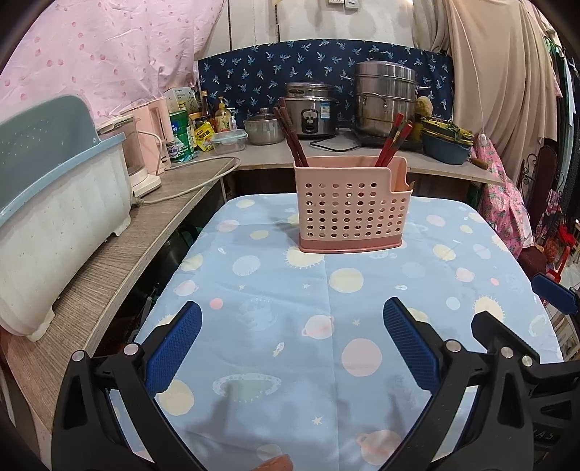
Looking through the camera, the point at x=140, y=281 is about 52.3 centimeters away.
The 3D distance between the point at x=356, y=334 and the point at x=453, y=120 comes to 126.0 centimeters.
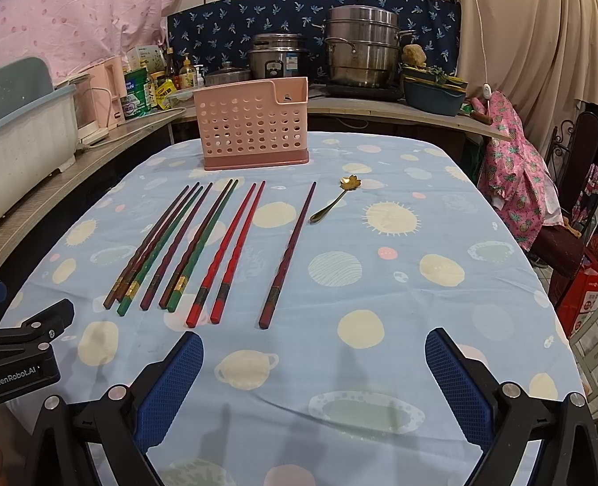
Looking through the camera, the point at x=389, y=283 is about 23.4 centimeters away.
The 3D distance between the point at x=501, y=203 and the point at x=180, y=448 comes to 110.4 centimeters.
